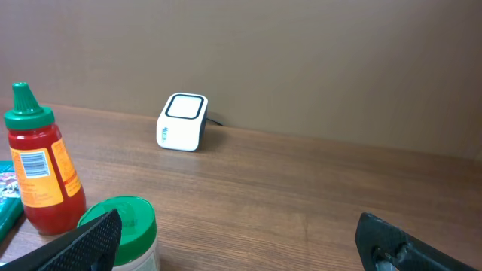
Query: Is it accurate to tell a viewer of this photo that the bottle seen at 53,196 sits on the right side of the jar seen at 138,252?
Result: no
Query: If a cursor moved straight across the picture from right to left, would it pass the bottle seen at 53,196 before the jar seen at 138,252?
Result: no
